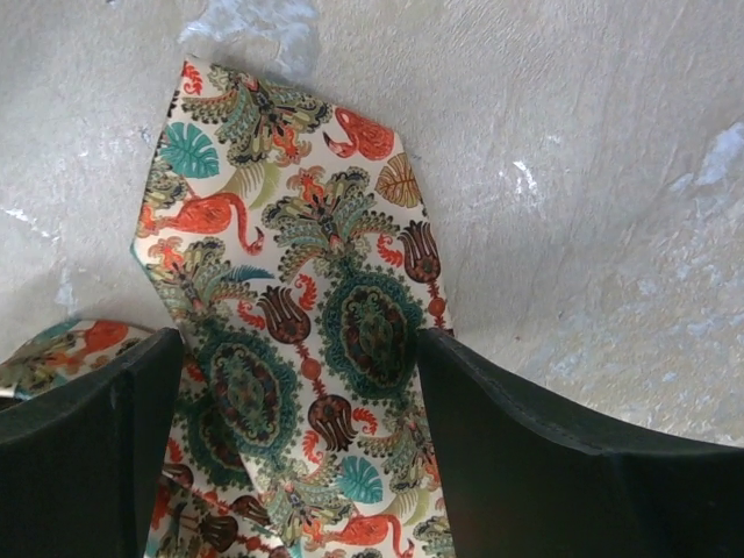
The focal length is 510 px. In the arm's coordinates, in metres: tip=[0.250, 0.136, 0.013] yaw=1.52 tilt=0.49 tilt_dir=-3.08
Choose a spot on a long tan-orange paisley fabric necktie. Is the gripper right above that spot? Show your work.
Long tan-orange paisley fabric necktie: at (283, 249)
Going straight down, the gripper lands at: (299, 338)
Offset right in the image ≈ -0.003 m
Offset up in the image ≈ 0.029 m
Image right, in the arm's axes = (cos(yaw), sin(yaw)) = (cos(1.52), sin(1.52)) = (0.051, 0.999)
Image up, in the arm's axes = (-sin(yaw), cos(yaw)) = (-0.999, 0.051)
Move = offset right × image right + offset up × image up = -0.003 × (0.051, 0.999) + 0.029 × (-0.999, 0.051) = (-0.029, -0.002) m
New position = tip + move = (0.250, 0.136) + (-0.029, -0.002) = (0.221, 0.134) m
Length of the move = √((-0.029)² + (-0.002)²) = 0.029 m
Lined up (within 0.02 m)? 0.029 ≥ 0.02, so no
